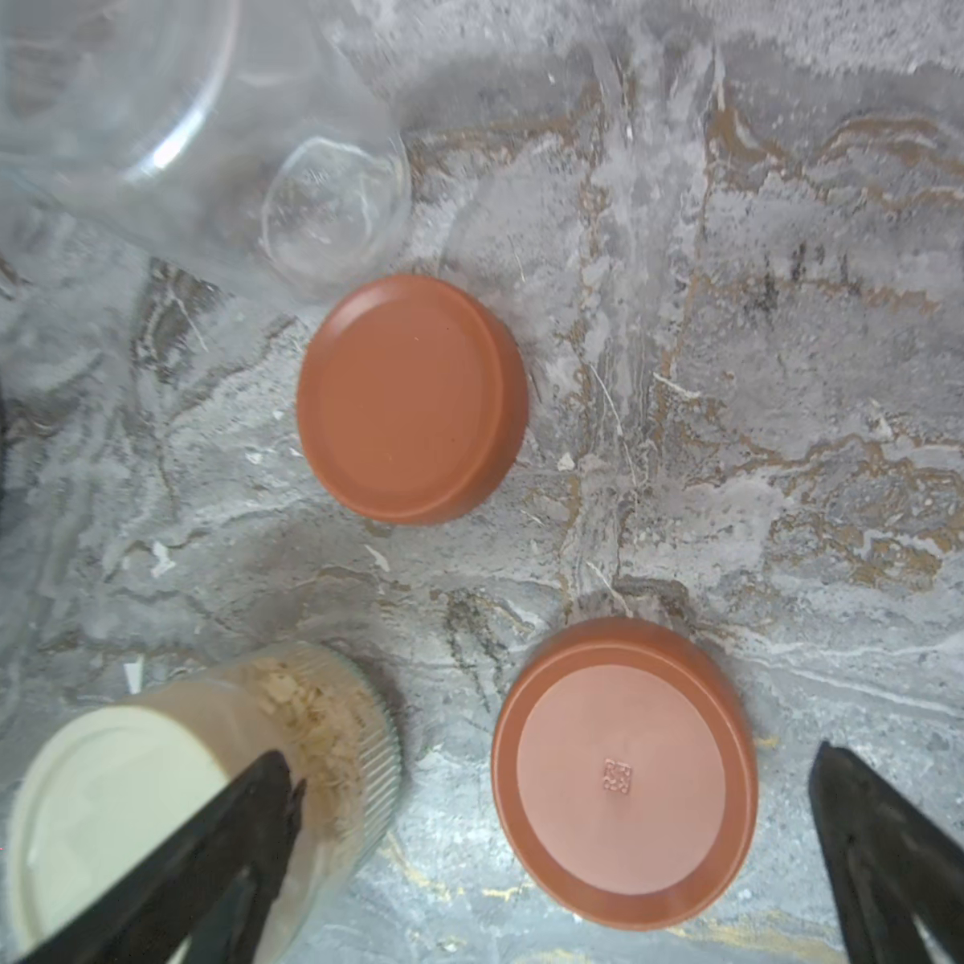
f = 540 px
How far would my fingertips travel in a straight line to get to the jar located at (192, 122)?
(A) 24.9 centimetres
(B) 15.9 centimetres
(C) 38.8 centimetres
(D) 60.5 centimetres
(B)
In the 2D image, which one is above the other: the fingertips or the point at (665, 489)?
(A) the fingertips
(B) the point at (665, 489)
(B)
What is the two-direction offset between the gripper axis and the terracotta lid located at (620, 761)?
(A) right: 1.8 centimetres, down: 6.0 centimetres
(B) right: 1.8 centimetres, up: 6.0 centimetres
(A)
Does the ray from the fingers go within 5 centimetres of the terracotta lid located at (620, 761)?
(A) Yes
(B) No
(B)
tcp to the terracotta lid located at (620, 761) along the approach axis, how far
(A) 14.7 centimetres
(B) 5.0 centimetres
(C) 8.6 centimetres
(B)
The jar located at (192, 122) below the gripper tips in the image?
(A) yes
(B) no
(B)
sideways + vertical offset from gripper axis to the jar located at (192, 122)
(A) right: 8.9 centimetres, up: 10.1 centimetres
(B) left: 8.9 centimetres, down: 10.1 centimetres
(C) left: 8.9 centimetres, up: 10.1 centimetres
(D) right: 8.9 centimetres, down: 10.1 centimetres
(C)
